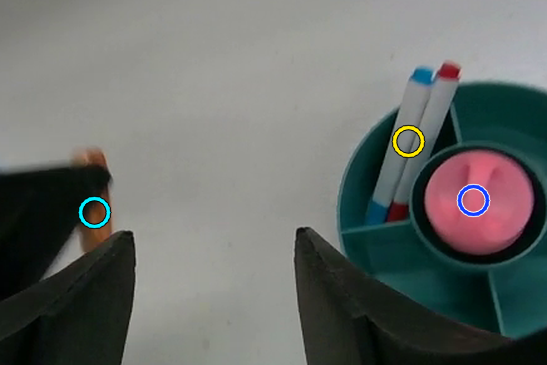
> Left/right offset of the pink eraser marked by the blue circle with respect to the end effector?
Compared with the fingertips, the pink eraser marked by the blue circle sits off to the side by 104 mm right.
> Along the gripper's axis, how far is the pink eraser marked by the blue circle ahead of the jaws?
Projected onto the approach axis, the distance from the fingertips to the pink eraser marked by the blue circle comes to 40 mm.
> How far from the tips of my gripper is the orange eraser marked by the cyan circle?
The separation between the fingertips and the orange eraser marked by the cyan circle measures 97 mm.
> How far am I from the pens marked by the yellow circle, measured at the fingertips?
The pens marked by the yellow circle is located 180 mm from the end effector's fingertips.
